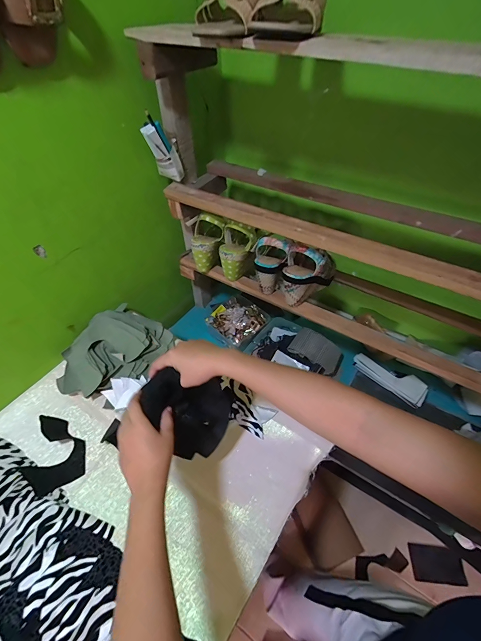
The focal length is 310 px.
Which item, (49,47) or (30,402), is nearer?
(49,47)

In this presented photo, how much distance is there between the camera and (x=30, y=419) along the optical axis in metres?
0.655

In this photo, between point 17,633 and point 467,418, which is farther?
point 467,418

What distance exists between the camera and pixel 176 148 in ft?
2.289

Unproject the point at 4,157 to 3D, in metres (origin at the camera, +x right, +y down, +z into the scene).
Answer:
(-0.384, -0.265, 0.501)

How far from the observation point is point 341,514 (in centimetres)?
117.1

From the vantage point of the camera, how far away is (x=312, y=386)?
38.0 cm

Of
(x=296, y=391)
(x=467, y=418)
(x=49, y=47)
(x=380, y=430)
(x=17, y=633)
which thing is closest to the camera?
(x=380, y=430)

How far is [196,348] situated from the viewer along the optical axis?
0.459 meters

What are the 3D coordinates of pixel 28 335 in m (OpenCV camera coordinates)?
(-0.446, 0.032, 0.648)

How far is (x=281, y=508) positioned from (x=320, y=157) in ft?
2.827

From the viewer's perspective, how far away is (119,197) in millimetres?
719

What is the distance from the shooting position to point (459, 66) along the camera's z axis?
0.346 metres

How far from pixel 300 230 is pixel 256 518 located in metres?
0.523

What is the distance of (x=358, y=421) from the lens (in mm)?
336

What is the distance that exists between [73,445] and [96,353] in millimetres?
196

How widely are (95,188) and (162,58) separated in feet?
0.902

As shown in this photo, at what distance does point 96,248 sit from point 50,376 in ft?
1.066

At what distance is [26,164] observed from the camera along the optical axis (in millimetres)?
533

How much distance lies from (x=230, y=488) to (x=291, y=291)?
0.409 metres

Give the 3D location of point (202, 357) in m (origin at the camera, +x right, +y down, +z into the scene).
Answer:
(-0.055, 0.053, 0.441)

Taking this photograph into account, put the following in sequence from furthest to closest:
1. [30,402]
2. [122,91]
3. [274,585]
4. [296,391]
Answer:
[274,585]
[30,402]
[122,91]
[296,391]

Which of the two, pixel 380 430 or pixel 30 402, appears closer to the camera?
pixel 380 430
